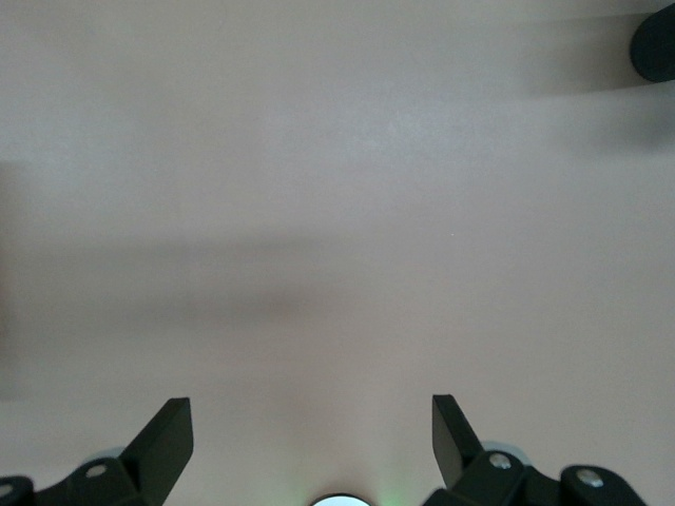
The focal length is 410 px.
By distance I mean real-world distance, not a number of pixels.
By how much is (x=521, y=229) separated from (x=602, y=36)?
29.2cm

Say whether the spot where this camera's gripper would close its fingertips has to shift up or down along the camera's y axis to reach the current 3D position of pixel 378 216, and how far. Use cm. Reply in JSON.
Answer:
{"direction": "up", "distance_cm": 11.8}

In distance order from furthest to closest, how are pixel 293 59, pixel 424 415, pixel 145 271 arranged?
pixel 424 415 > pixel 145 271 > pixel 293 59

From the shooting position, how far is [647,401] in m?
0.682

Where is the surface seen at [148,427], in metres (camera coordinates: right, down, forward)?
(-0.063, 0.057, 0.132)

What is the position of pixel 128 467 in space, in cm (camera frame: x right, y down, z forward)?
(-5.9, 5.9, 11.3)

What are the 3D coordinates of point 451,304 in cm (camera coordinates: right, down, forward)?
(17.8, 7.9, 64.9)

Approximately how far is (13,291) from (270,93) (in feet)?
1.691

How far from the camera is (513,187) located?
0.614 meters

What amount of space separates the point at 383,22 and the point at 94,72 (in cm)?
42.0

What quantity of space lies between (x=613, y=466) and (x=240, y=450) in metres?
0.649

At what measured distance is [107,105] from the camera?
59.1 centimetres

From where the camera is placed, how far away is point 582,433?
2.276 feet

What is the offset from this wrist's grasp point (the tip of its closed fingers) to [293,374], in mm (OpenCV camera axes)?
(-66, 138, 508)

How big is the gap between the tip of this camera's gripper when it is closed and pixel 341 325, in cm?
49.5

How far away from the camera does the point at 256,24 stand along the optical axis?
1.871 feet

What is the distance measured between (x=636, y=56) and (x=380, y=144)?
379mm

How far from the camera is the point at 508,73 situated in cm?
58.3

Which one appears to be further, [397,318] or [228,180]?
[397,318]

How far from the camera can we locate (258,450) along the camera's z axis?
0.699 metres

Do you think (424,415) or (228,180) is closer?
(228,180)

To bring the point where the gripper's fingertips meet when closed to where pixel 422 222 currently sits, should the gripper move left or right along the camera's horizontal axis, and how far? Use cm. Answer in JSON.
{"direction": "right", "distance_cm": 13.6}

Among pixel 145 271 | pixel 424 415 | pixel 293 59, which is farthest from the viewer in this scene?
pixel 424 415

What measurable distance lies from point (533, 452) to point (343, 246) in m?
0.491

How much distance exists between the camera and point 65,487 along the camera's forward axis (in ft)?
0.341

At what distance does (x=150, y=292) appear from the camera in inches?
25.40

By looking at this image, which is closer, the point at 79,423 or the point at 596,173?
the point at 596,173
